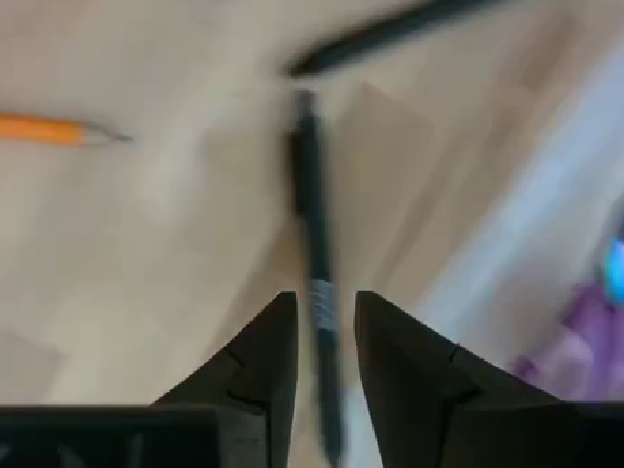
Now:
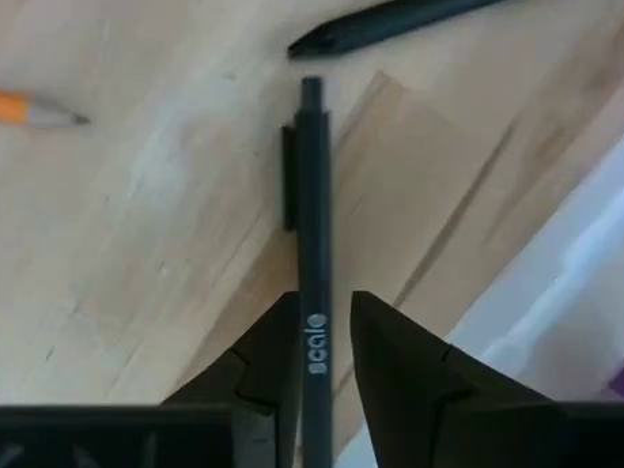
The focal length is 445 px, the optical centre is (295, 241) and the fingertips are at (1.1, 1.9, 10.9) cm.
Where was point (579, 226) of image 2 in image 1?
[523, 197]
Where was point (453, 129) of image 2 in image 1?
[422, 124]
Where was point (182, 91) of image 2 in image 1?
[203, 110]
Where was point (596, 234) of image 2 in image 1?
[537, 202]
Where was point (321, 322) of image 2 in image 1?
[327, 287]
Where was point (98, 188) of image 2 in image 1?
[139, 194]
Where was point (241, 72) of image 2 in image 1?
[251, 91]
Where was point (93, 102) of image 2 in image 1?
[132, 122]
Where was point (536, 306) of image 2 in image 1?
[491, 263]
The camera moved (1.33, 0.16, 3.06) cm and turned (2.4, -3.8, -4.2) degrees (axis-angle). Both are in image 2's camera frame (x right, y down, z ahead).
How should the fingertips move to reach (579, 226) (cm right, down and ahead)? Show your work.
In image 1: (523, 197)
Lens distortion: small, but the point shifts too little to triangulate reliably
Depth by eye ~ 14.0 cm
Right of the camera ~ 9.1 cm
Down from the camera ~ -0.5 cm
Offset = (right, down, depth) - fingertips = (9.1, -0.5, 14.0) - (1.1, 1.9, 10.9) = (8.0, -2.4, 3.1) cm
Would closing now pinch that exact spot? no
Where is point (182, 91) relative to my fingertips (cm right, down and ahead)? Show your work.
In image 1: (203, 110)
Lens distortion: small
Without the rotation = (203, 110) rotated by (-2.4, 3.8, 4.2) degrees = (243, 126)
Parallax in x = 243 - 182 = 61 px
Pixels from centre = 243 - 295 = -52 px
Depth = (focal length * move right - pixels from centre * move ahead) / parallax = (445 * 1.33 - (-52) * 3.06) / 61 = (591.85 - (-159.12)) / 61 = 750.97 / 61 = 12.3 cm
Right of the camera = (x - centre x) * depth / focal length = (182 - 295) * 12.3 / 445 = -3.1 cm
Down from the camera = (y - centre y) * depth / focal length = (91 - 241) * 12.3 / 445 = -4.1 cm
Offset = (right, down, depth) - fingertips = (-3.1, -4.1, 12.3) - (1.1, 1.9, 10.9) = (-4.2, -6.0, 1.4) cm
Would closing now pinch that exact spot? no
